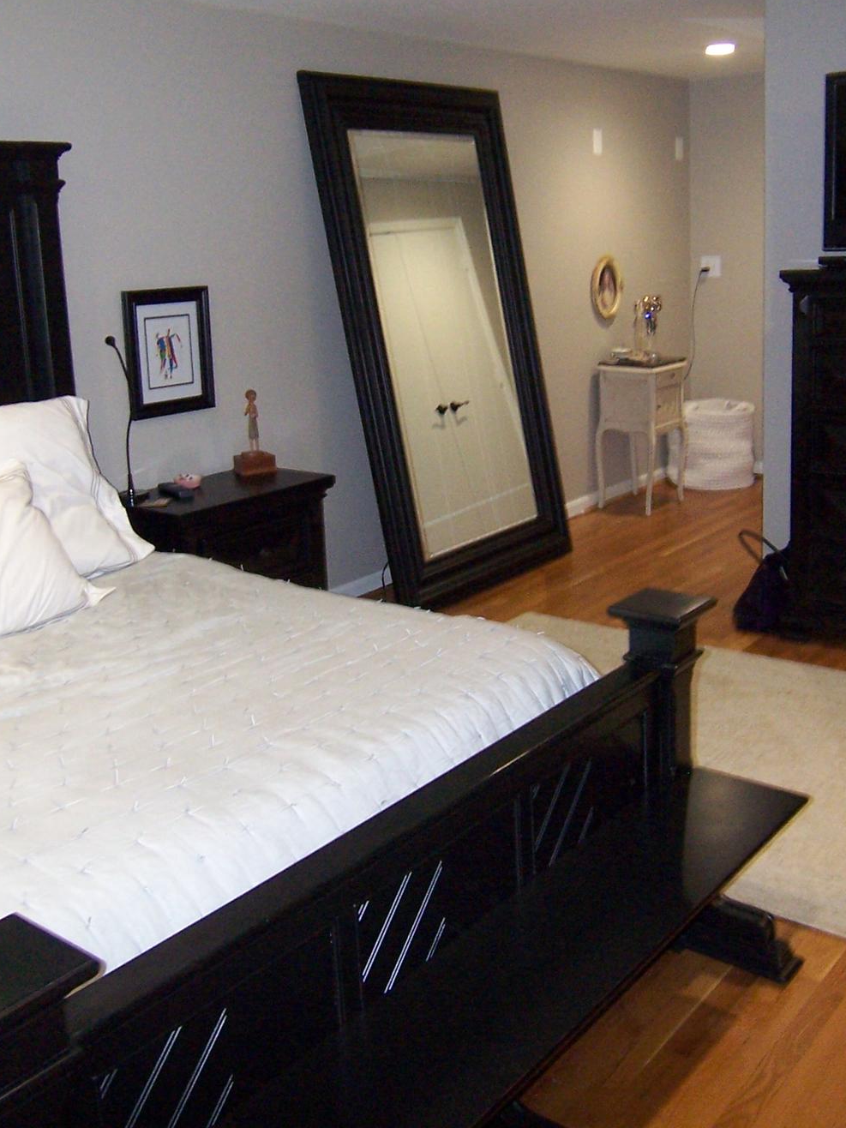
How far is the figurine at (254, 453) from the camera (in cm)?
452.0
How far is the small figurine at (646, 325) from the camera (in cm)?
642.9
